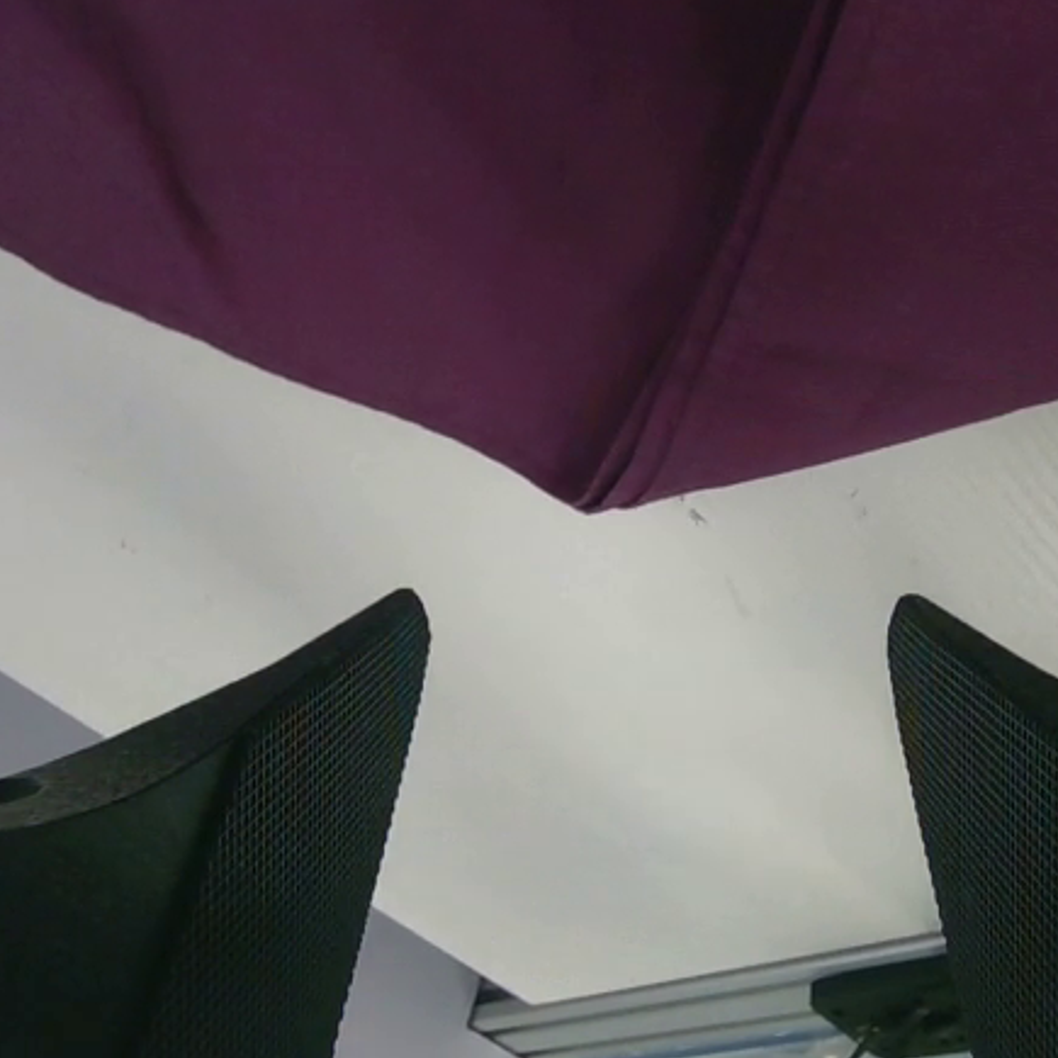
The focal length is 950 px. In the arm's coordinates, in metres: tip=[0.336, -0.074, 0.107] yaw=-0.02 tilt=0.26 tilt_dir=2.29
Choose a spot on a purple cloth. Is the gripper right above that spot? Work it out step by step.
Purple cloth: pixel (660, 195)
Going straight down, the gripper lands at: (729, 328)
Gap right in the image ≈ -0.016 m
Gap up in the image ≈ 0.031 m
Image right, in the arm's axes = (cos(yaw), sin(yaw)) = (cos(-0.02), sin(-0.02)) = (1.000, -0.020)
Image up, in the arm's axes = (-sin(yaw), cos(yaw)) = (0.020, 1.000)
Move = gap right × image right + gap up × image up = -0.016 × (1.000, -0.020) + 0.031 × (0.020, 1.000) = (-0.015, 0.031) m
Goal = tip + move = (0.336, -0.074) + (-0.015, 0.031) = (0.321, -0.043) m
Distance to move = √((-0.015)² + 0.031²) = 0.034 m
Lined up (within 0.02 m)? 0.034 ≥ 0.02, so no
